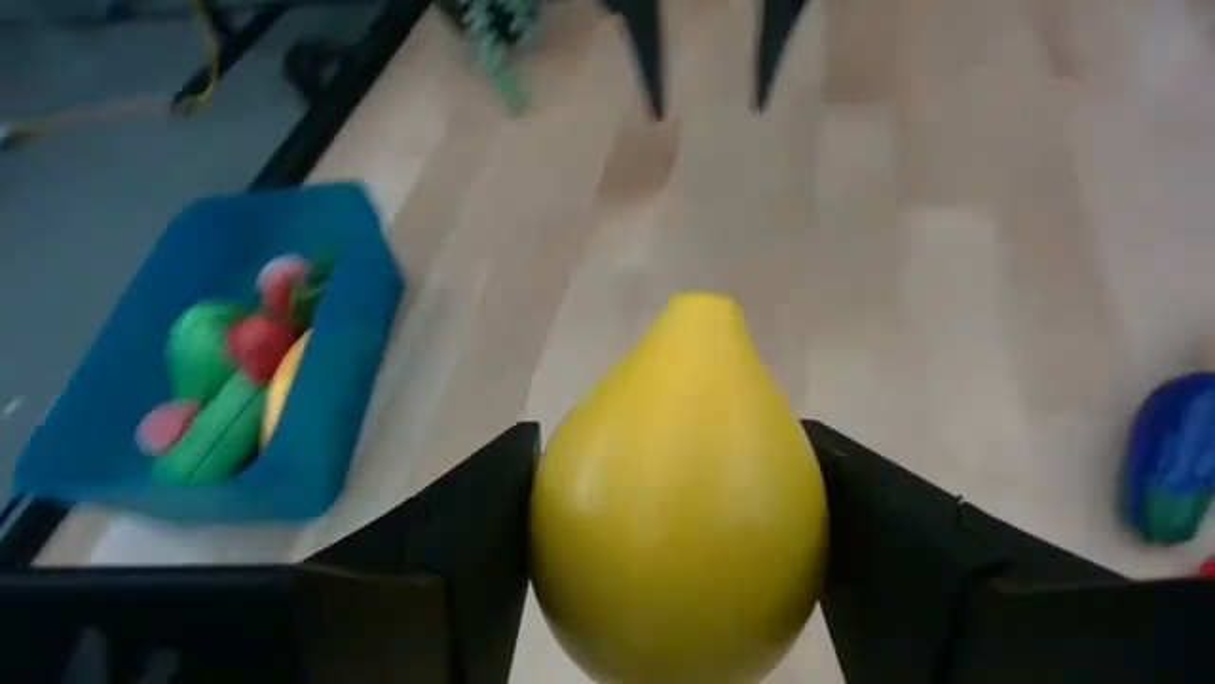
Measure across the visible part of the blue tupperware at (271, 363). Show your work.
True span ≈ 14.1 cm
Edges: (111, 315), (371, 394)
Apparent span = sqrt((371 - 111)^2 + (394 - 315)^2) = 272 px
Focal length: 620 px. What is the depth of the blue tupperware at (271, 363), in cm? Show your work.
Distance = focal length * true span / apparent span = 620 * 14.1 / 272 = 32.1 cm
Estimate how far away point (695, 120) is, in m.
0.435
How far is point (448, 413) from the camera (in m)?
0.327
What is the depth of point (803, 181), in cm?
38.1
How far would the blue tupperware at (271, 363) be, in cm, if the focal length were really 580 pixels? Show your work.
Distance = focal length * true span / apparent span = 580 * 14.1 / 272 = 30.1 cm
